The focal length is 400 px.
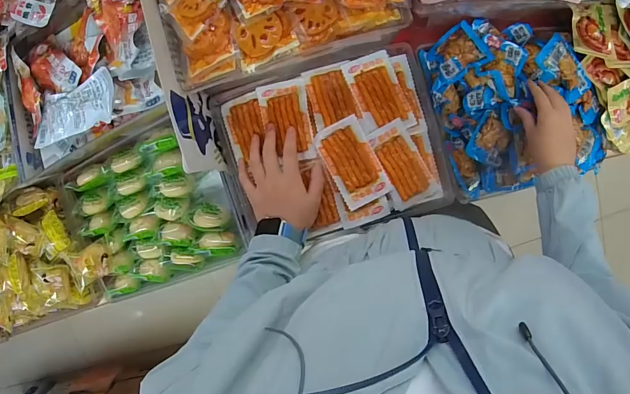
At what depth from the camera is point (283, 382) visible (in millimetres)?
237

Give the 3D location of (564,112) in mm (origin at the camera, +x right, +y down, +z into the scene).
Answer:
(335, -131, 454)

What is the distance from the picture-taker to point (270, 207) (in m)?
0.537

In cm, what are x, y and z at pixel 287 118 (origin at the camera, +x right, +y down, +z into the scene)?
(-3.9, -11.2, 55.3)

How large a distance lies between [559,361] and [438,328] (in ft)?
0.263

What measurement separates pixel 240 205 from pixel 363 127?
20.9cm

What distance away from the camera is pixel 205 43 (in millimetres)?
445

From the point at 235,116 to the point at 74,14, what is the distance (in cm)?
36.3

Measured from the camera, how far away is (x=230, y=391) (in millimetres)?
248

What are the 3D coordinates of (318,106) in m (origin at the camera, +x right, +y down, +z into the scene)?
(0.004, -0.131, 0.560)

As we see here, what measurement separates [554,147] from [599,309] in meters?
0.296

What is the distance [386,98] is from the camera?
0.552 m

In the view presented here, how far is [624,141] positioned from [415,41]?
0.395m

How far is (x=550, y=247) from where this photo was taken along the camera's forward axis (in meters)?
0.415

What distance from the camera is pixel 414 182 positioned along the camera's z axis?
1.825 feet

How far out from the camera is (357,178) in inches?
21.52

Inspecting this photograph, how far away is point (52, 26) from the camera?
20.36 inches
